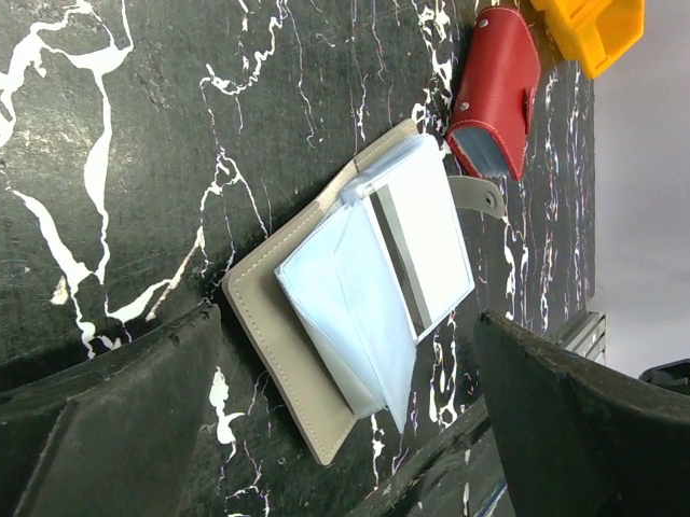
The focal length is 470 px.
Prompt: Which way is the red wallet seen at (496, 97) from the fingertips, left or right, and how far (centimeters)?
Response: 9.5cm to the right

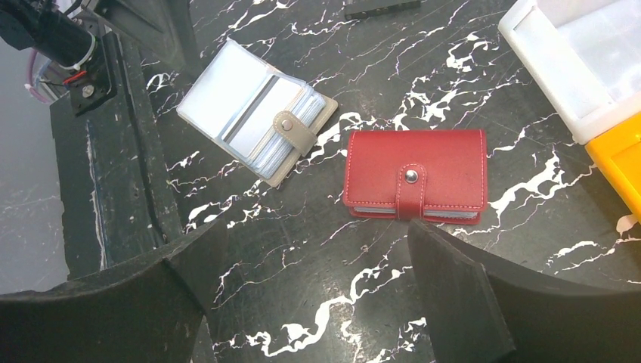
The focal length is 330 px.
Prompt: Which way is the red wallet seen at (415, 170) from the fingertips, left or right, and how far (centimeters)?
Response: 7.3cm to the right

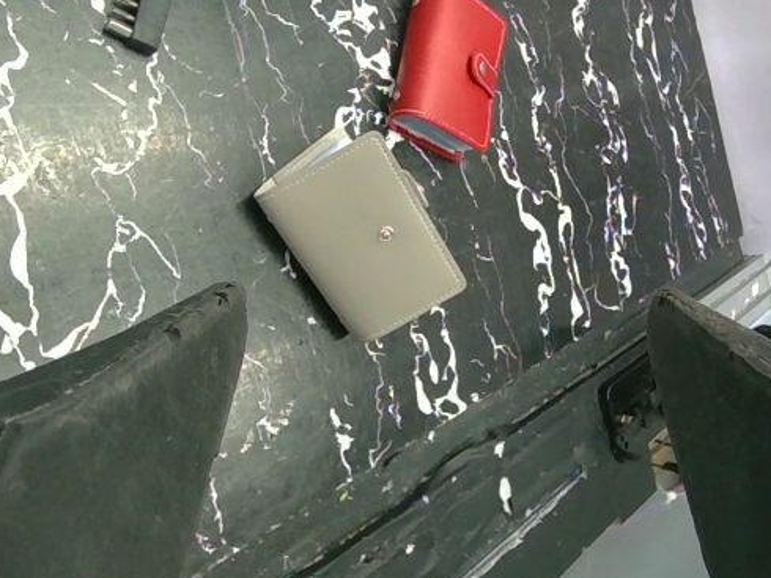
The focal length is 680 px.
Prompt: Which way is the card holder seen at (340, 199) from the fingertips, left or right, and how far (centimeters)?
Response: 5.9cm to the left

